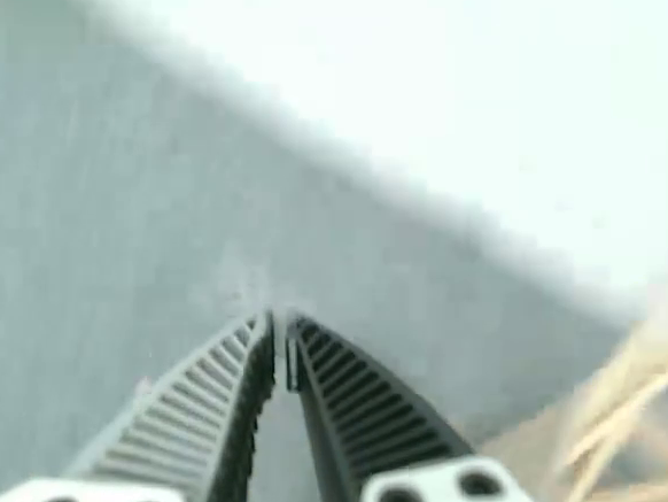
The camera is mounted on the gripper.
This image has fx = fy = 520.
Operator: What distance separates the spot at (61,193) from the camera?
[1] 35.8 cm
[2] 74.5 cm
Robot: 1
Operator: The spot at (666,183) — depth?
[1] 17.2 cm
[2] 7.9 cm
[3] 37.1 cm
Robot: 3
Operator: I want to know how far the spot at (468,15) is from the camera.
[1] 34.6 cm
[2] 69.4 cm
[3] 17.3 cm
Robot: 1
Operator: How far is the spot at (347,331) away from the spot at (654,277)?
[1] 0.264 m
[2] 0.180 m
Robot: 1
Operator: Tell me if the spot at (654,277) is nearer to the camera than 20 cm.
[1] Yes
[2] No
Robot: 2
